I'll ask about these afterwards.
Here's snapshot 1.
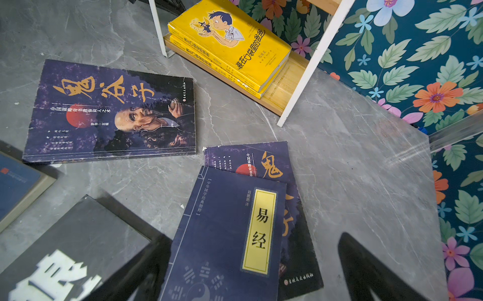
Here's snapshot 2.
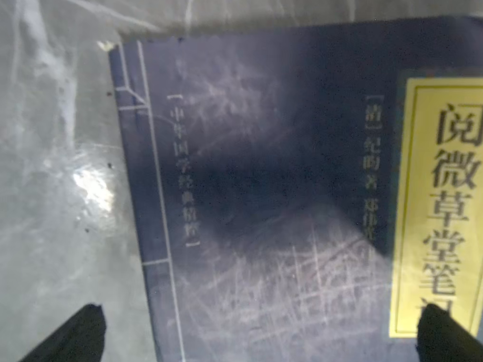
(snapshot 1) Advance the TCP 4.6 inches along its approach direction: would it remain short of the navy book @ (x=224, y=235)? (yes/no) no
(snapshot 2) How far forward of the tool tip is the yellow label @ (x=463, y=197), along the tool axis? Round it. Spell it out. one inch
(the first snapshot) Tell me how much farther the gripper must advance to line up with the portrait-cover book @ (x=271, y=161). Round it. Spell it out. seven inches
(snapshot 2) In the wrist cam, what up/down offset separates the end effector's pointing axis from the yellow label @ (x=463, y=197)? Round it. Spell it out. up by one inch
